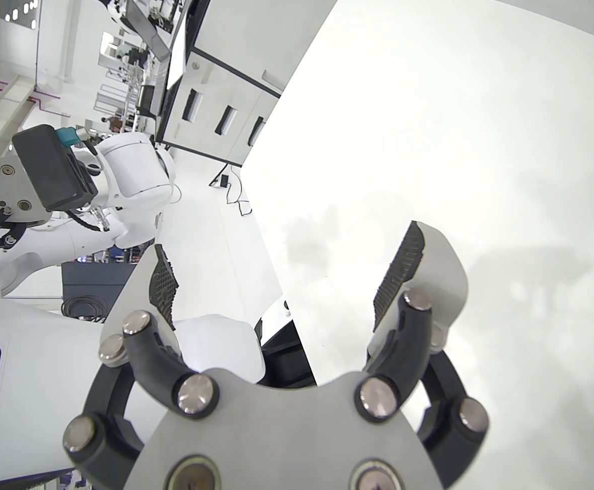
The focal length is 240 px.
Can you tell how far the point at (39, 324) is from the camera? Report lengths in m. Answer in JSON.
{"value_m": 0.344}
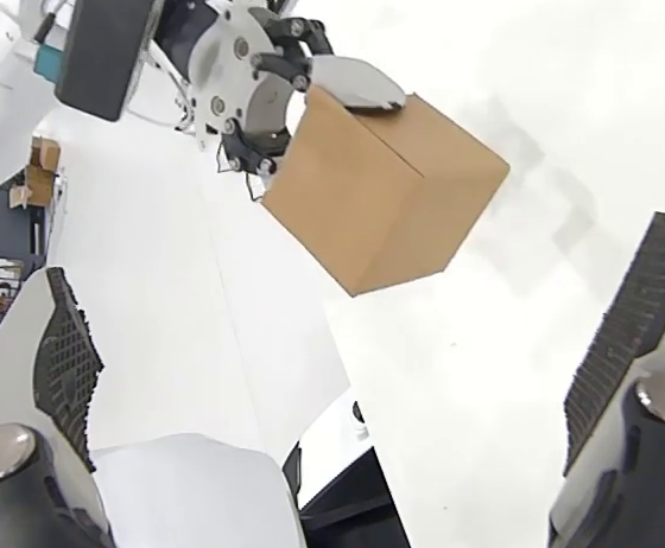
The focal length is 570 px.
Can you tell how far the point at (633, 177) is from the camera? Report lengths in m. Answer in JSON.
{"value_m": 0.347}
